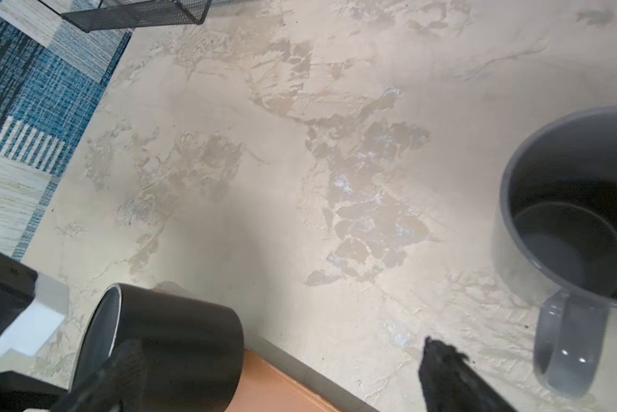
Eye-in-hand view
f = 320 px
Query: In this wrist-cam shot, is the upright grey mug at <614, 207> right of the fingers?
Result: yes
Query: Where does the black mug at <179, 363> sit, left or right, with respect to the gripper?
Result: left
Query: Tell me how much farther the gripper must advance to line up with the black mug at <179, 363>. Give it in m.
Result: 0.079 m
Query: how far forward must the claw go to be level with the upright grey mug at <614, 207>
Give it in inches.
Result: 4.1 in
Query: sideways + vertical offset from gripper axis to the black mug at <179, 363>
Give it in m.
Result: 0.069 m to the left, then 0.112 m down
